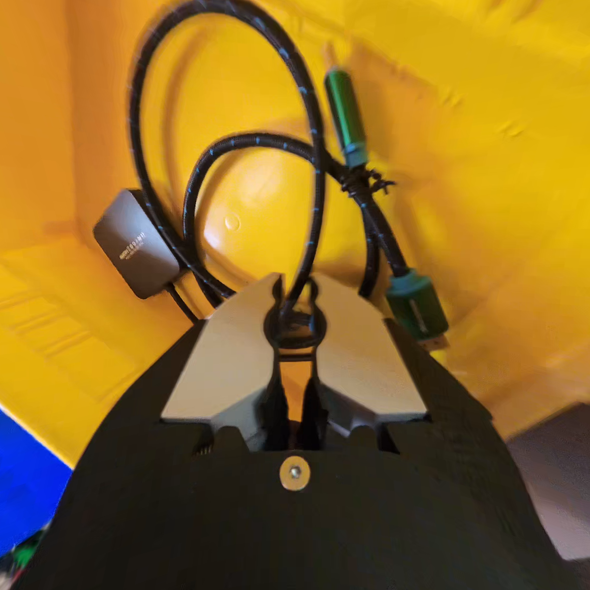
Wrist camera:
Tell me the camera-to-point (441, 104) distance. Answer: 0.099 m
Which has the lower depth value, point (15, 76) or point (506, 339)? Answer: point (506, 339)
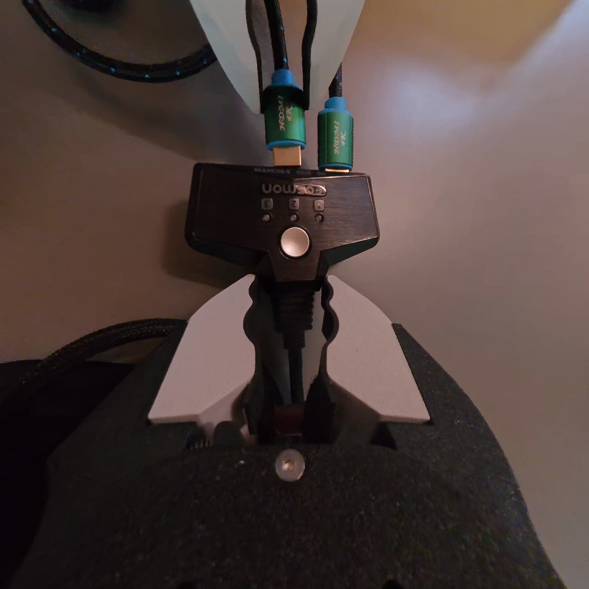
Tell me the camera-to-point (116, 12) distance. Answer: 0.131 m
